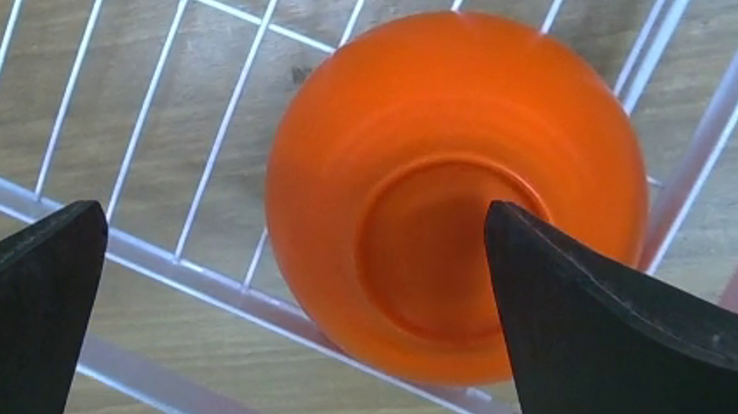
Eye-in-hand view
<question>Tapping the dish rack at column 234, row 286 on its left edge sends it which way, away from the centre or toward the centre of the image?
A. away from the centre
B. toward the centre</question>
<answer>B</answer>
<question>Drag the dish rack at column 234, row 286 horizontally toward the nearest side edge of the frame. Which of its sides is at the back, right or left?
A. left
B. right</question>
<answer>B</answer>
